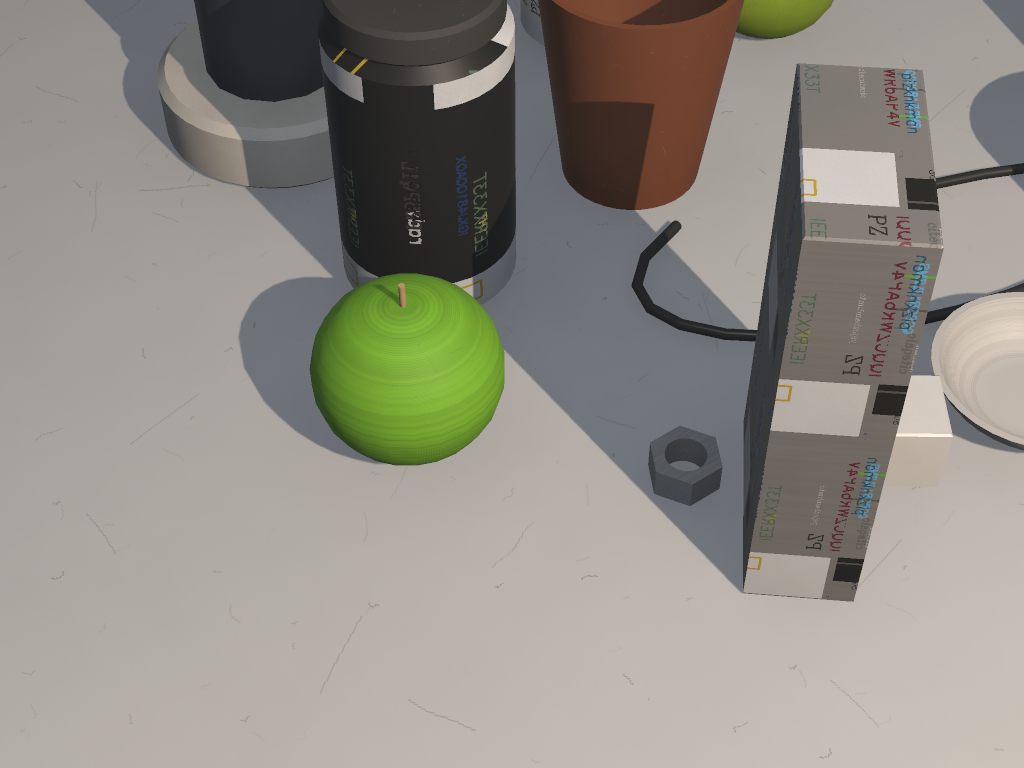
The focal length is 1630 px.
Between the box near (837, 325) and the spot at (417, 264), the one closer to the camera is the box near (837, 325).
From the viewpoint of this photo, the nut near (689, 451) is 637 millimeters away.
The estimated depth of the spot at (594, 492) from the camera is 631 millimeters.
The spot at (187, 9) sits 850 millimeters from the camera.
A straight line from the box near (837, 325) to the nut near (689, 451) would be 153 millimeters long.
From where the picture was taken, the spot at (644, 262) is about 712 millimeters away.
